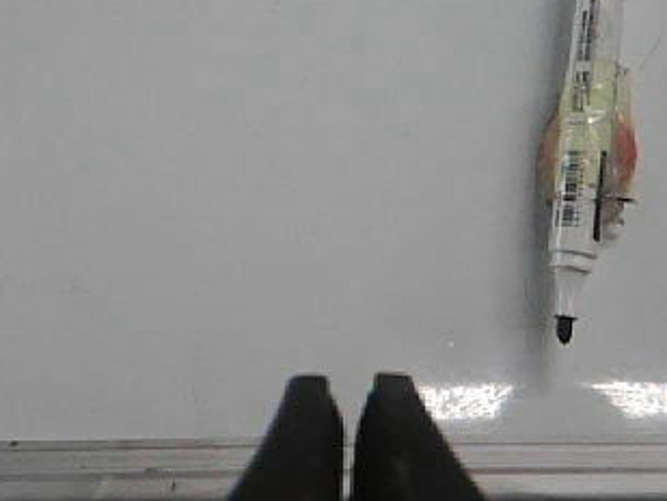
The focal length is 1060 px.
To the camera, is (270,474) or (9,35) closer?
(270,474)

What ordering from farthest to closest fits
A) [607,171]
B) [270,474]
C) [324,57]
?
[324,57]
[607,171]
[270,474]

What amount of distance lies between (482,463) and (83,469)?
0.389ft

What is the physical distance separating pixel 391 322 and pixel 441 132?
65 millimetres

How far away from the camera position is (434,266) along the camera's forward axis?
339 mm

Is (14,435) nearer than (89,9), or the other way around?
(14,435)

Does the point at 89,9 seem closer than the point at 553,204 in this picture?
No

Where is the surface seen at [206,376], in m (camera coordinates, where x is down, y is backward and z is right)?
(0.038, -0.333, -0.039)

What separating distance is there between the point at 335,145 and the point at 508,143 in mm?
57

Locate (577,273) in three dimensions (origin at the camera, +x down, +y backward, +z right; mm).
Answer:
(7, -318, 73)

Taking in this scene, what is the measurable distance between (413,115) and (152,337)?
0.11m

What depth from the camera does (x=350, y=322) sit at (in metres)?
0.34

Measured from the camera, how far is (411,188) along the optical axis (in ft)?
1.13

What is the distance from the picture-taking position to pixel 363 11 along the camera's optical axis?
356 mm

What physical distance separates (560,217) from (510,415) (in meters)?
0.06

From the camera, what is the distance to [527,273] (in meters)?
0.34

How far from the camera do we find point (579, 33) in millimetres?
329

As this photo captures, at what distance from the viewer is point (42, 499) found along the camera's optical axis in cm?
32.1

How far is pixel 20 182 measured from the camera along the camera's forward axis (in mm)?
344

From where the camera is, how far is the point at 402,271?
339mm

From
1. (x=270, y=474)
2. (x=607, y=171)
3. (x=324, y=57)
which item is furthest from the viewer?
(x=324, y=57)

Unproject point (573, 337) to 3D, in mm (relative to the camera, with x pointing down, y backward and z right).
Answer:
(27, -336, 75)

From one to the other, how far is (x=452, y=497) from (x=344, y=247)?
252mm
